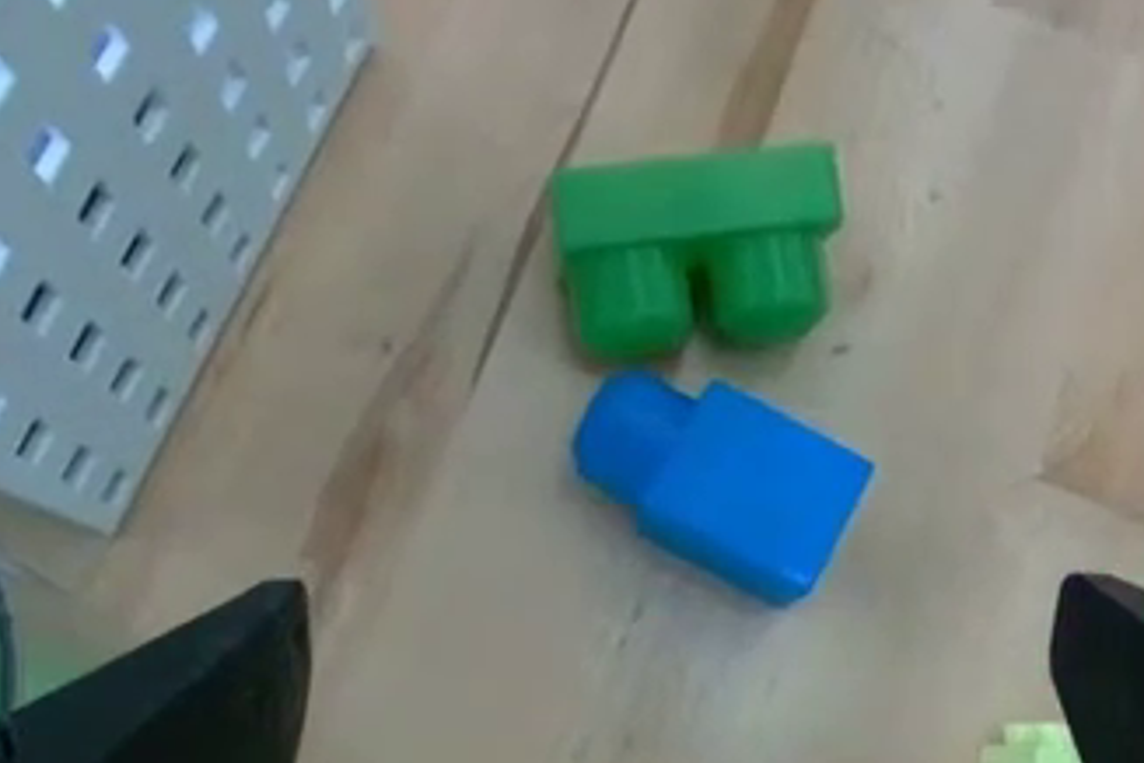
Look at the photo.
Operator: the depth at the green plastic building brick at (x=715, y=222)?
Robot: 25 centimeters
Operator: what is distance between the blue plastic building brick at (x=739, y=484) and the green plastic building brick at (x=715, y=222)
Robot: 6 centimeters
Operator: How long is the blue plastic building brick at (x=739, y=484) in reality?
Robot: 6 centimeters
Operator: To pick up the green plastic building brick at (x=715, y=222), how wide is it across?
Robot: 6 centimeters
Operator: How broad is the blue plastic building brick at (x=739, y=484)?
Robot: 4 centimeters
